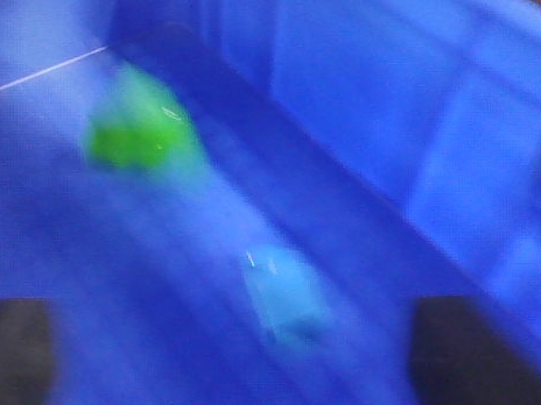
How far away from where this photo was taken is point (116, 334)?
31.2 centimetres

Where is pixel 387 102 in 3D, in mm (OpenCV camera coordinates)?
(67, -57, 333)

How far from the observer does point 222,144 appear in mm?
404

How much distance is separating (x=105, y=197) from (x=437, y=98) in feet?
0.69

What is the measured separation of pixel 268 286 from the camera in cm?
33.0

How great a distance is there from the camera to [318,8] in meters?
0.34

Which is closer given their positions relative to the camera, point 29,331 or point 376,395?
point 29,331

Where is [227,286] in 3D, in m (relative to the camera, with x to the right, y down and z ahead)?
(-0.024, 0.048, 0.331)

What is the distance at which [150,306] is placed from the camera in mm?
321

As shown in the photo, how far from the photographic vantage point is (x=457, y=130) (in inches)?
12.01

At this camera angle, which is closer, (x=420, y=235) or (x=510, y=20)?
(x=510, y=20)

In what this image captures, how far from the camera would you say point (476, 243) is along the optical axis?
0.33 meters

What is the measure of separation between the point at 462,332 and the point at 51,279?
0.28 metres

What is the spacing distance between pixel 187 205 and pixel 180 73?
0.438ft

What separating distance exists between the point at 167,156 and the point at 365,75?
136 millimetres

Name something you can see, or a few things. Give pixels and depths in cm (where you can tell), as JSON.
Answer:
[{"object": "light blue block", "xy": [286, 295]}, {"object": "blue bin", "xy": [356, 56], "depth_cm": 33.5}, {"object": "green block", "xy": [140, 130], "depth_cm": 36.6}]

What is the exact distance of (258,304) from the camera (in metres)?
0.33

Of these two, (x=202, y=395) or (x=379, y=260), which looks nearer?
(x=202, y=395)
